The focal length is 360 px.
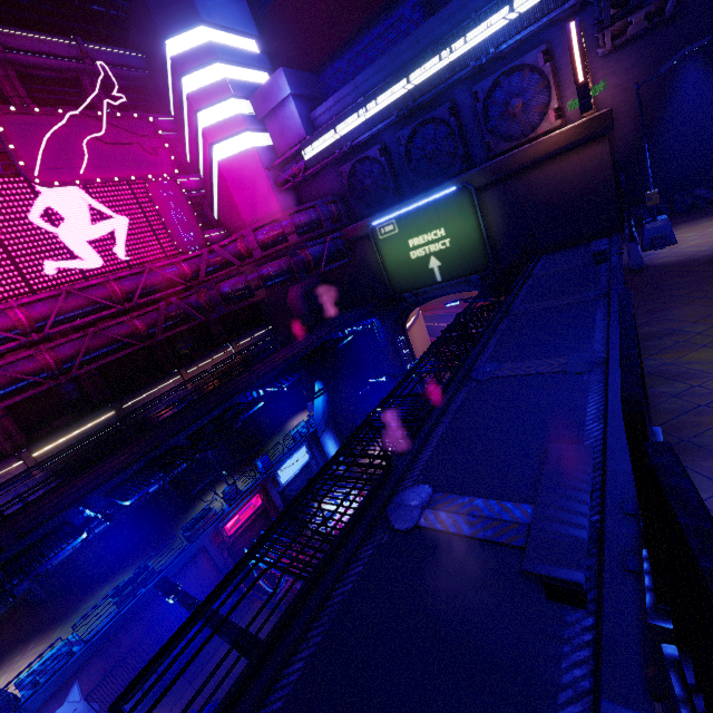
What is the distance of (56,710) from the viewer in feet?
53.8

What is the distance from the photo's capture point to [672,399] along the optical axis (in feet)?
20.0

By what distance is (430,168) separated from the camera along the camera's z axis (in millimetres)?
24703

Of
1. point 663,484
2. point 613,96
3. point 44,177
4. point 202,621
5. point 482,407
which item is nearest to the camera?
point 663,484

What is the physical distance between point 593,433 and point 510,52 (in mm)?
23720

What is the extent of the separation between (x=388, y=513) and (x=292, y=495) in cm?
2486

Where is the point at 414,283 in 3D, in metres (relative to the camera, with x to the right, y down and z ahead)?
(4.21, -5.25, 25.66)

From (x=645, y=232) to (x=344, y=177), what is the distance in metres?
20.7

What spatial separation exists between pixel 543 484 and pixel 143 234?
29.6 metres

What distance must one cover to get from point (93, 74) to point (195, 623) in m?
36.6

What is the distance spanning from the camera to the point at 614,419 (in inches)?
241

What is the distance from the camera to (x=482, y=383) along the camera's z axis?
30.6ft

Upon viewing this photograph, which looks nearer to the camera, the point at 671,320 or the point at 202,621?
the point at 202,621

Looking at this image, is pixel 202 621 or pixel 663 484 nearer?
pixel 663 484

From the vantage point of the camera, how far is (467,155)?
77.4 ft

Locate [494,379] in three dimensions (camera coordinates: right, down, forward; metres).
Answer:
(3.59, 0.60, 9.31)

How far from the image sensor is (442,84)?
20.9m

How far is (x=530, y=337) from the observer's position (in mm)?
10883

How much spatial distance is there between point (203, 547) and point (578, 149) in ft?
102

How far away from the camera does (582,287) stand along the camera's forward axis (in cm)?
1318

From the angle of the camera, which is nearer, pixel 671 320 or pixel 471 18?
pixel 671 320

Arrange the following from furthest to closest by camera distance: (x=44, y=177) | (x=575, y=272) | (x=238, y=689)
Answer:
(x=44, y=177) > (x=575, y=272) > (x=238, y=689)

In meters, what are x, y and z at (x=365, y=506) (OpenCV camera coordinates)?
(0.17, 2.68, 6.37)
